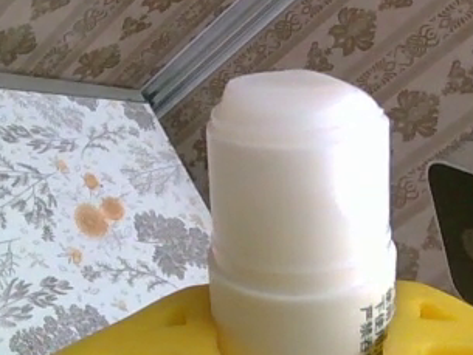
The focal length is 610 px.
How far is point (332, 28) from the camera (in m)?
0.83
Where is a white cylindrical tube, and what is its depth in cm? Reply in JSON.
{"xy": [296, 140], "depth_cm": 7.0}
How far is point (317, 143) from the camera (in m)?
0.07
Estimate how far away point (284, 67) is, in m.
0.86
